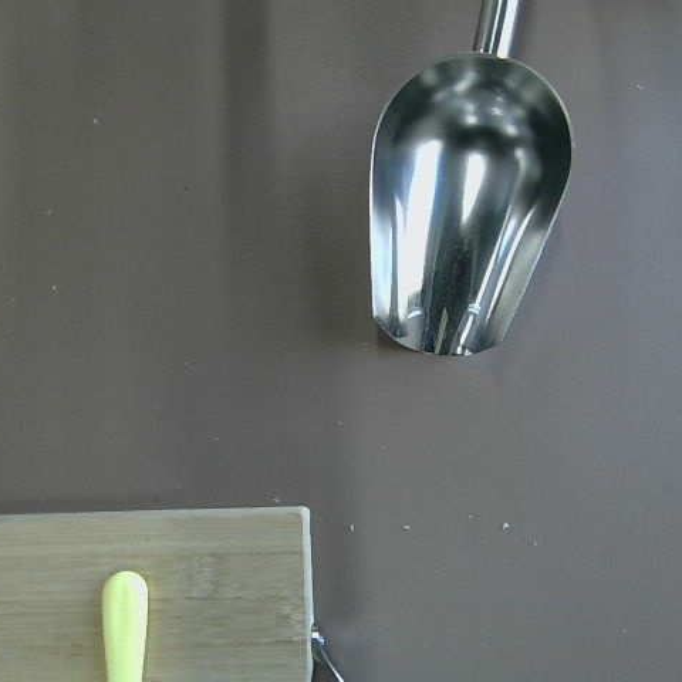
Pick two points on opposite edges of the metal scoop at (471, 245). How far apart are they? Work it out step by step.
Real span ~ 14.8 cm
Edges: (471, 51), (471, 354)
Apparent span = 354 - 51 = 303 px
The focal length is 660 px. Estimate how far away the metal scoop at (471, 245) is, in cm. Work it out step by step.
Distance from the camera = focal length * real span / apparent span = 660 * 14.8 / 303 = 32.2 cm
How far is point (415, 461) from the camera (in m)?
0.351
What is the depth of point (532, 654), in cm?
34.2
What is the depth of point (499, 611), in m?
0.344
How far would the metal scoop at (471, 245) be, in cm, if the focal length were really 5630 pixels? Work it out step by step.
Distance from the camera = focal length * real span / apparent span = 5630 * 14.8 / 303 = 275.0 cm
